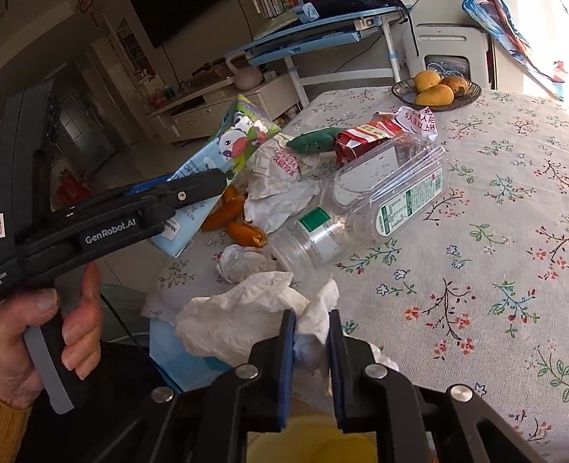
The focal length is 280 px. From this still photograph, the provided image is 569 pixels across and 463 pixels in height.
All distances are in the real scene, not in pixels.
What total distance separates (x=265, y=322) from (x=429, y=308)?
0.111 m

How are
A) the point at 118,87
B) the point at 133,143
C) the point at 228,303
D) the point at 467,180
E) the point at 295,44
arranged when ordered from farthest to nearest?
the point at 133,143
the point at 118,87
the point at 295,44
the point at 467,180
the point at 228,303

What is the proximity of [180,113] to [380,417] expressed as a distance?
2364 millimetres

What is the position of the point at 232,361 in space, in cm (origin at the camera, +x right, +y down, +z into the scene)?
(-2.6, 6.2, 12.0)

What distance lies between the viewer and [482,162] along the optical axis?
22.9cm

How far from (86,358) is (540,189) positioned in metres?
0.404

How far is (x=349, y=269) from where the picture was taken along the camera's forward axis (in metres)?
0.209

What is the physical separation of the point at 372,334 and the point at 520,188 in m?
0.202

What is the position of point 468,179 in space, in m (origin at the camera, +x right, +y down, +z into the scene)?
(0.178, -0.055, 0.222)

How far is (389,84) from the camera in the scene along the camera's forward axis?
1.191 m

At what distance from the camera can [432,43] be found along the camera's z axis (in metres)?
0.788

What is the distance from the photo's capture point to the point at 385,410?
5.6cm

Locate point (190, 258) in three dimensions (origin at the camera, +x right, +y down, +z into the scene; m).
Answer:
(-0.107, 0.029, 0.297)

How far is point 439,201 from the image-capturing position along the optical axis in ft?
0.719

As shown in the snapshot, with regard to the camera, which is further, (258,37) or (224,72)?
(224,72)

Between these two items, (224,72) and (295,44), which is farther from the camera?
(224,72)

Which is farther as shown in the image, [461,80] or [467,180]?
[461,80]

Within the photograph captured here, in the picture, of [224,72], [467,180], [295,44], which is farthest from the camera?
[224,72]

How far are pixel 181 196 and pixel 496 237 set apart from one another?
22.8 cm

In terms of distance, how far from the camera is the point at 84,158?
3762 millimetres

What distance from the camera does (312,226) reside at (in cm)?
19.3

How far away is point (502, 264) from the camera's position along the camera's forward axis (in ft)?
0.498

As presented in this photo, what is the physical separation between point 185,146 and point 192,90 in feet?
1.974
